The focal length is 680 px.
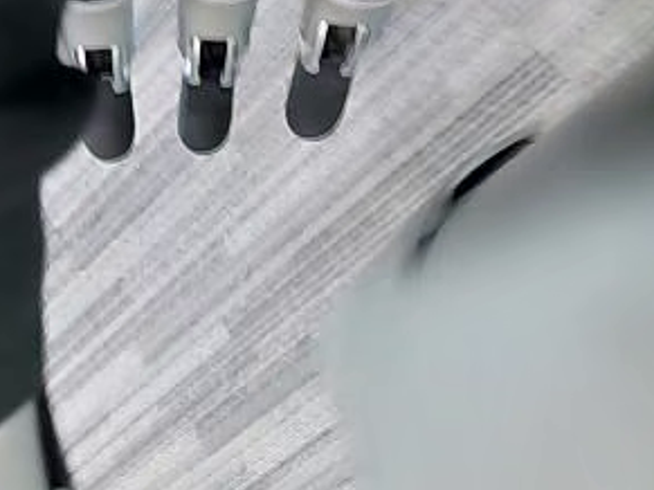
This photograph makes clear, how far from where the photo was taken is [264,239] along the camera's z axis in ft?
2.141

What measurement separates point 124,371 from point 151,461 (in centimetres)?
9.5

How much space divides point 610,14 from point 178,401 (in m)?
0.502

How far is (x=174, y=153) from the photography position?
67.2 cm

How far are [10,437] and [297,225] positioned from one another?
0.578 metres

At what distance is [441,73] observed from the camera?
59.5cm

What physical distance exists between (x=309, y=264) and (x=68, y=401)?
0.319 m

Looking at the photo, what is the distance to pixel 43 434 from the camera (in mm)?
76

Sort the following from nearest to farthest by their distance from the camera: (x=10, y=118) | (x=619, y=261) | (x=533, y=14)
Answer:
(x=10, y=118) → (x=619, y=261) → (x=533, y=14)

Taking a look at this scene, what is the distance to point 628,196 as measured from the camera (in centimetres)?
20.9

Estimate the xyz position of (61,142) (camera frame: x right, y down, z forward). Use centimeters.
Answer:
(-2.5, -1.0, 6.2)

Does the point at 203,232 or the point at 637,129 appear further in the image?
the point at 203,232

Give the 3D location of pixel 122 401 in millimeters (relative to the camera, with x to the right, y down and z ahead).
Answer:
(-214, 168, 707)

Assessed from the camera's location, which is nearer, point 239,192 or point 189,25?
point 189,25

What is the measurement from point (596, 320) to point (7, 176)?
18.6cm

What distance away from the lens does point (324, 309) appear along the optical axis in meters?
0.643

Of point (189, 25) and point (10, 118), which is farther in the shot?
point (189, 25)

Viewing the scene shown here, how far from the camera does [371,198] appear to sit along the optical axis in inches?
24.42

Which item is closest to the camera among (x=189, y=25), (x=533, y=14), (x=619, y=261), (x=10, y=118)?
(x=10, y=118)

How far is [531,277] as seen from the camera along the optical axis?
0.227 metres

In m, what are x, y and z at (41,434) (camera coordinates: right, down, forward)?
(-0.032, 0.022, 0.075)

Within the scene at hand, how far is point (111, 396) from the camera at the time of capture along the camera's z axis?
710mm

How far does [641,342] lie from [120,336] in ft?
1.918
